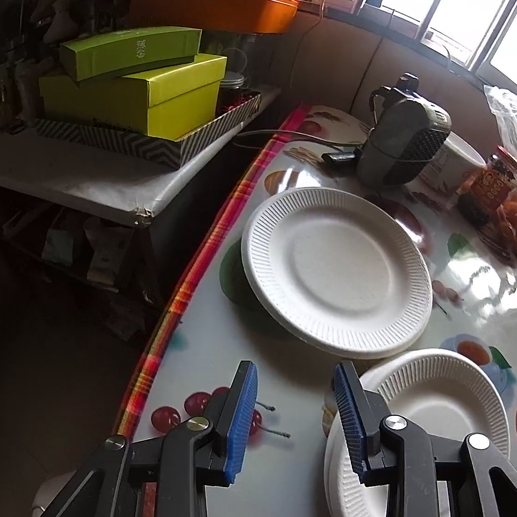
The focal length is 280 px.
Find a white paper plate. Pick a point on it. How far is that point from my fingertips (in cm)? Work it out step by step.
Where the fingertips would meet: at (292, 371), depth ≈ 13.1 cm
White paper plate: at (330, 264), depth ≈ 24.0 cm
Forward = object depth − fingertip depth = 24.0 − 13.1 = 10.9 cm
Right of the fingertips ≈ 3.2 cm
Down from the fingertips ≈ -6.4 cm
Straight-line distance = √(forward² + right² + down²) = √(10.9² + 3.2² + (-6.4)²) = 13.0 cm
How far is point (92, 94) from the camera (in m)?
0.203
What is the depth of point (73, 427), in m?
0.549
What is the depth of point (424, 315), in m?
0.227
